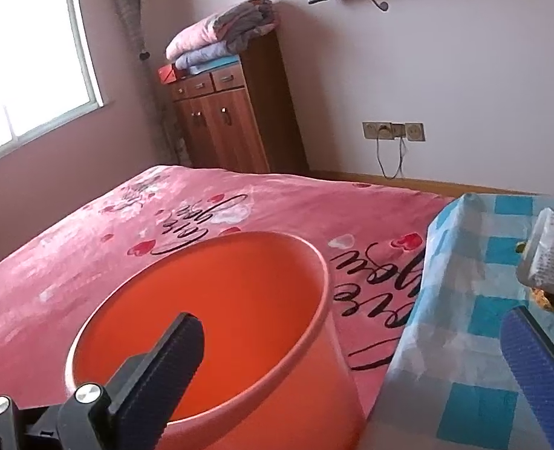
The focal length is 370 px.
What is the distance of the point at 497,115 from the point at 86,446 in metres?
1.631

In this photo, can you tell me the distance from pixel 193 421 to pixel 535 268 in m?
0.281

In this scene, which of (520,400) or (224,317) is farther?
(224,317)

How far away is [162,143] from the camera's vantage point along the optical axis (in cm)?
271.0

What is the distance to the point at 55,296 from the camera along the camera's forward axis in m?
0.859

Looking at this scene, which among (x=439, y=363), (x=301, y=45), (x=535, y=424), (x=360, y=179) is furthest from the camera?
(x=360, y=179)

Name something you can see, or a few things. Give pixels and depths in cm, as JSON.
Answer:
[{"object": "wooden cabinet", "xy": [230, 111], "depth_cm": 206.3}, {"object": "checked table", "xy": [466, 420], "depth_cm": 22.5}, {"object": "orange plastic bucket", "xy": [236, 328], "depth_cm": 36.5}, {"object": "pink bedspread", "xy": [85, 275], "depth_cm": 91.1}]

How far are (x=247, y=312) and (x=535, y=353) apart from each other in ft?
0.995

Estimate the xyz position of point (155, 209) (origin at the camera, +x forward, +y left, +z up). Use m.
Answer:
(1.181, 0.405, 0.047)

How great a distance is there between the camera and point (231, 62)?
185.1 cm

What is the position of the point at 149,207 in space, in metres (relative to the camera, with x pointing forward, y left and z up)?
(1.227, 0.441, 0.057)

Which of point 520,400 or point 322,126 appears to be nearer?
point 520,400

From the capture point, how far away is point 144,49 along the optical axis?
94.35 inches

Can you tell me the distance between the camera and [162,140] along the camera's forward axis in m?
2.707

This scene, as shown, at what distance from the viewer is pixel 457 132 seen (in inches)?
57.84

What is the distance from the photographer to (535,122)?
3.877ft

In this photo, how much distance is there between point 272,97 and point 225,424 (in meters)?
2.011

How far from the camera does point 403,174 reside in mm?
1803
